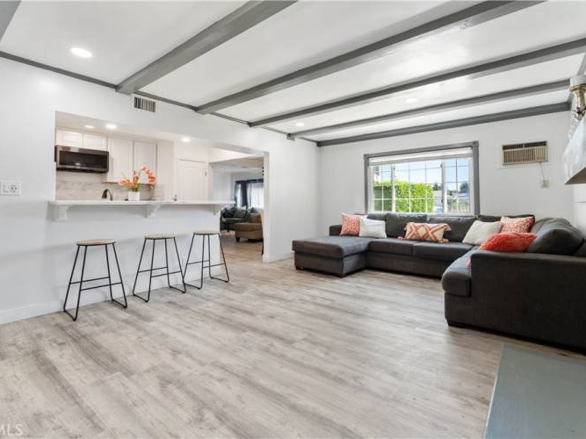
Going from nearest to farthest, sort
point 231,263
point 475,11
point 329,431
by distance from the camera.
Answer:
point 329,431
point 475,11
point 231,263

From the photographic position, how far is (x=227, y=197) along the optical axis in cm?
1167

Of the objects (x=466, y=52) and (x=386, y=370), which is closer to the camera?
(x=386, y=370)

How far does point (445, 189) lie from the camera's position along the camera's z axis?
535 cm

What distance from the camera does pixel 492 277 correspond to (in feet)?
7.93

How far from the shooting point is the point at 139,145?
614 centimetres

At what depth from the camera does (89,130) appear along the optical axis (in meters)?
5.39

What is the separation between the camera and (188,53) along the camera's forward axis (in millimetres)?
2602

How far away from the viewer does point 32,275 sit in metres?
2.96

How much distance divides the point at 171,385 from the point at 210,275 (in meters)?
2.76

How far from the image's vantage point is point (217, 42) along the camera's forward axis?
7.97ft

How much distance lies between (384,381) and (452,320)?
1132 mm

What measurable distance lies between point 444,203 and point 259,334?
425 cm

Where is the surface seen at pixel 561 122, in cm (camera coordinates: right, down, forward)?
(371, -134, 422)

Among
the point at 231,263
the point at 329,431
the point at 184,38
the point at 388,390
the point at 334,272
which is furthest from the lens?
the point at 231,263

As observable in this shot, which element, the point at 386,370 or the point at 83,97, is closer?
the point at 386,370

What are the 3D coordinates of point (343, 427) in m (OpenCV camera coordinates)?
(0.24, 0.96, 1.43)

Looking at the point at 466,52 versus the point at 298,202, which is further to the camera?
the point at 298,202

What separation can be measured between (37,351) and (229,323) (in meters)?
1.35

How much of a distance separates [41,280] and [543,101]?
6.27 m

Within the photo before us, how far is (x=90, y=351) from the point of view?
7.23 feet

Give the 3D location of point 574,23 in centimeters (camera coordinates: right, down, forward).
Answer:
(212, -148, 230)

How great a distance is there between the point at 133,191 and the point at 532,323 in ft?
13.2
